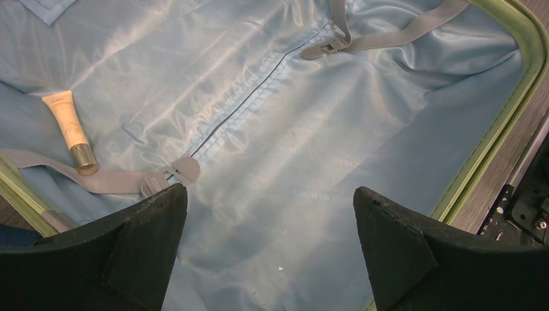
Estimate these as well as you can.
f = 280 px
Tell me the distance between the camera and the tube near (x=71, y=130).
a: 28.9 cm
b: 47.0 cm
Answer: a
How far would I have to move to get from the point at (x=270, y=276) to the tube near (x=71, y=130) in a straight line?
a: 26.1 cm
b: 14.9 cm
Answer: a
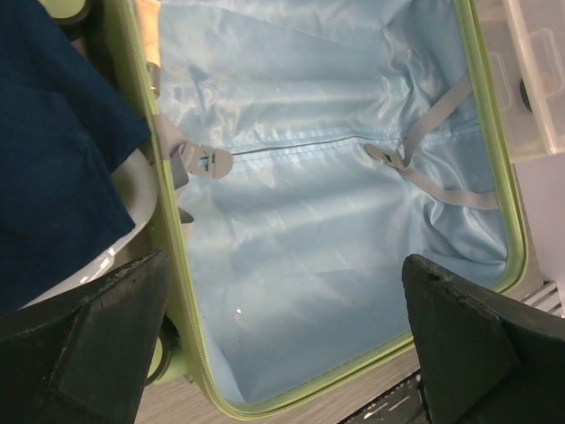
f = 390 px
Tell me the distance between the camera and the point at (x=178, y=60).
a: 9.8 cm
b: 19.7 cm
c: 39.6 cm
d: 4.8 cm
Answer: c
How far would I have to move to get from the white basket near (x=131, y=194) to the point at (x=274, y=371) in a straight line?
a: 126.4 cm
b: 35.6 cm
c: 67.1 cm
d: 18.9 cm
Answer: d
